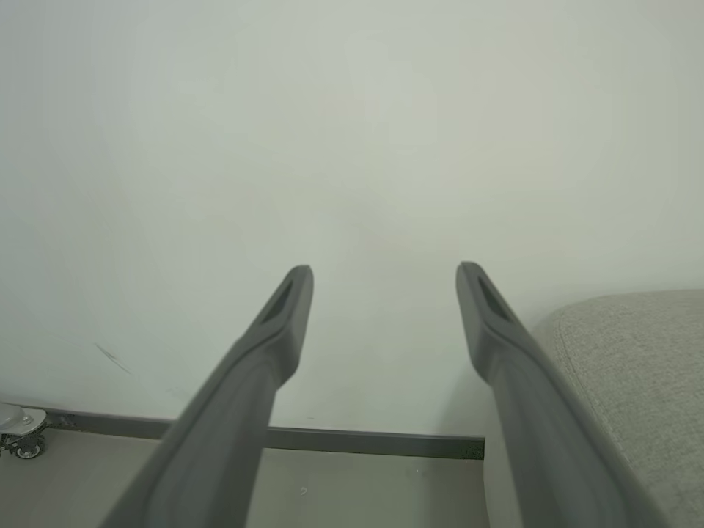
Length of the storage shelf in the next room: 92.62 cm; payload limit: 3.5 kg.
(1) Compute the norm of the vector from the spot at pixel (22,339) to the pale wall at (365,111).
Solution: about 58.3 centimetres
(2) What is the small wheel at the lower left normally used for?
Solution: Letting something roll across the floor
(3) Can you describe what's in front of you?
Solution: Two grey gripper fingers point towards a plain pale wall with a dark skirting strip, with a grey fabric-covered piece of furniture on the right and a small wheel at the lower left.
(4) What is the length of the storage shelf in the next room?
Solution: The storage shelf in the next room is 92.62 cm long.
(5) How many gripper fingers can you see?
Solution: Two fingers
